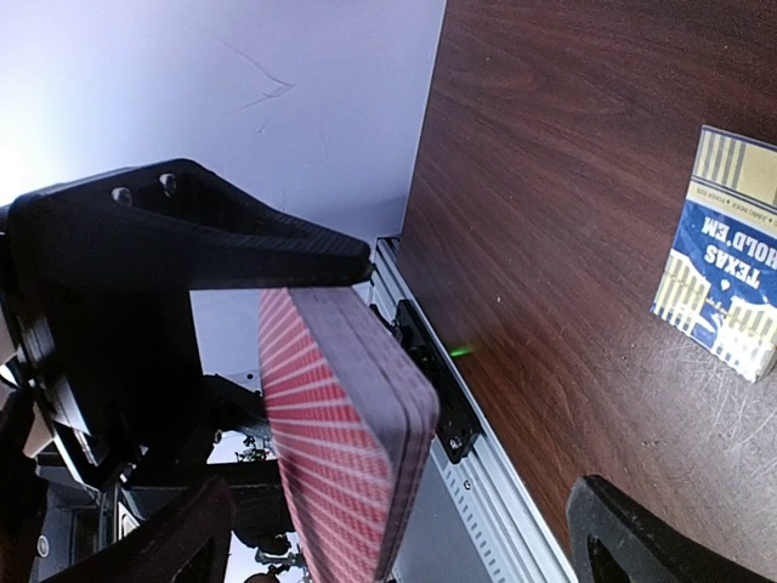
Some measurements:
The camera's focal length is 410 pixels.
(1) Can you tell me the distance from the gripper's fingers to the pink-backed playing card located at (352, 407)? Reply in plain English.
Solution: The straight-line distance between the gripper tips and the pink-backed playing card located at (352, 407) is 5.4 cm.
